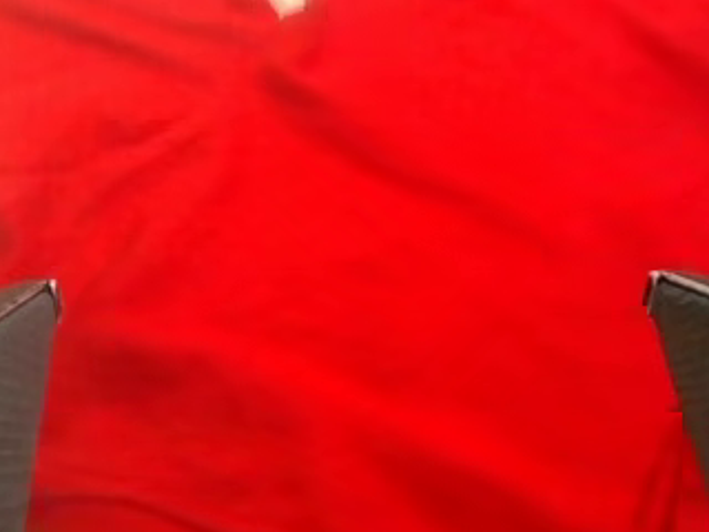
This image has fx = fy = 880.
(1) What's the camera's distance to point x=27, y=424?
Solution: Roughly 87 mm
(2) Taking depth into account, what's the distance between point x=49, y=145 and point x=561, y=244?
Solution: Roughly 143 mm
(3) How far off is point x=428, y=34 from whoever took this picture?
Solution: Roughly 308 mm
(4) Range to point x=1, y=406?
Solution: Roughly 78 mm
